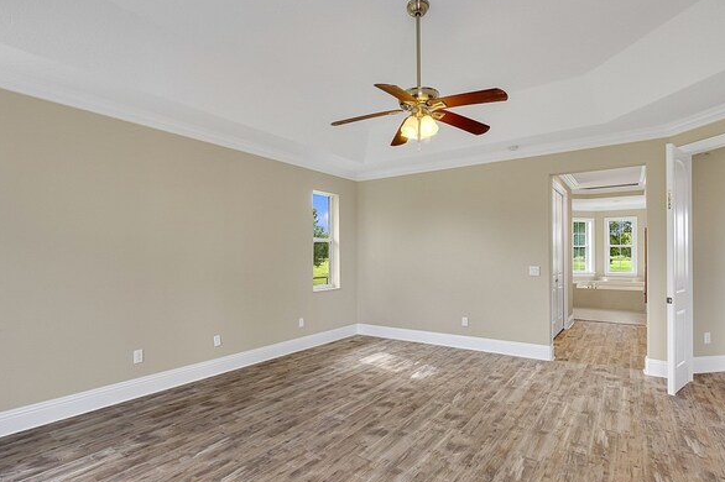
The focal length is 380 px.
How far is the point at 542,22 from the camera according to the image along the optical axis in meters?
2.89

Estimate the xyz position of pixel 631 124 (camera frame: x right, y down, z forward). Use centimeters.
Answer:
(284, -123, 395)

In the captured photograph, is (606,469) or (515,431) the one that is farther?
(515,431)

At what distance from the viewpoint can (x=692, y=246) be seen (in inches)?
165

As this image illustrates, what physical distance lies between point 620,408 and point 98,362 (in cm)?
462

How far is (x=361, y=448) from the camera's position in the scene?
2.68 m

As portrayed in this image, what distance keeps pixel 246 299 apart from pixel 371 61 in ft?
9.94

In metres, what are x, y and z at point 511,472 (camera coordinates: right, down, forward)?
(0.94, 1.46, 2.34)

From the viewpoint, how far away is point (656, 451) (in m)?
2.54

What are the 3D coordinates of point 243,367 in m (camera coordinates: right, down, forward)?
(-1.42, 1.52, 4.55)

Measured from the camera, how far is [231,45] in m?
3.22

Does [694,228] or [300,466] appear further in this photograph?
[694,228]

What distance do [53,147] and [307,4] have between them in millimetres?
2381

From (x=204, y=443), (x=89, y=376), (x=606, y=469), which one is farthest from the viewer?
(x=89, y=376)

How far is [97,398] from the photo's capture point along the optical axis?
3365 millimetres

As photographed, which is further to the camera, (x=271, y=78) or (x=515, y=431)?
(x=271, y=78)

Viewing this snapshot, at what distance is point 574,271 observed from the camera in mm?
10716

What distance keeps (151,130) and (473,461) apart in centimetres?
403

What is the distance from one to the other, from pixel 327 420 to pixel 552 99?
12.8 ft

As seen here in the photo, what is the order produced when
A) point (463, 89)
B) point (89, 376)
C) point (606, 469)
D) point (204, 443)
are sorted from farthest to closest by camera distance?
1. point (463, 89)
2. point (89, 376)
3. point (204, 443)
4. point (606, 469)

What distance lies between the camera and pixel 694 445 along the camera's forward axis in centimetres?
262

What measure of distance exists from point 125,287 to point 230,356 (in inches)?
56.2

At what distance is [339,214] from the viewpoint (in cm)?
615
